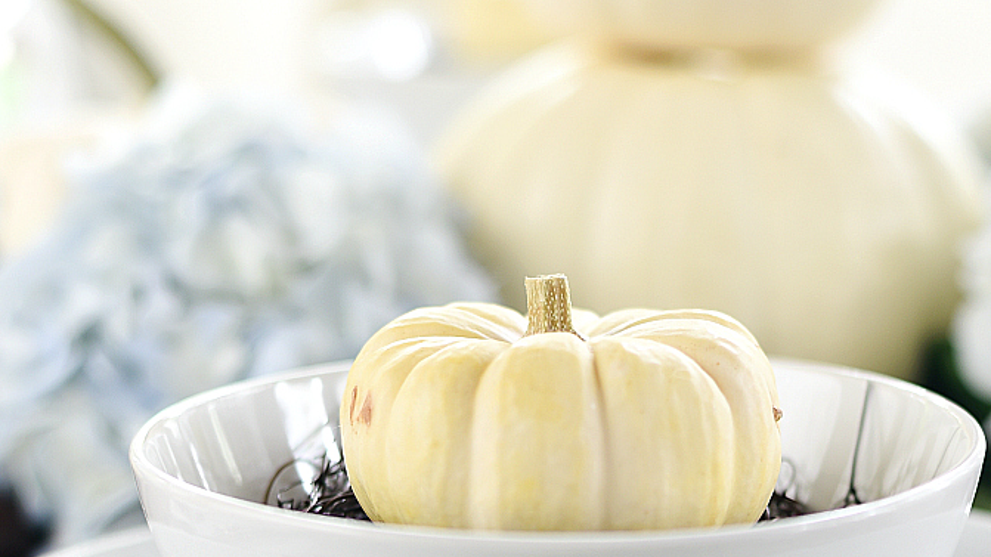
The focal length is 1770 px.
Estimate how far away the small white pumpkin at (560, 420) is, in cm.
38.1
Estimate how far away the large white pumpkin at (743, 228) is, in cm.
83.4
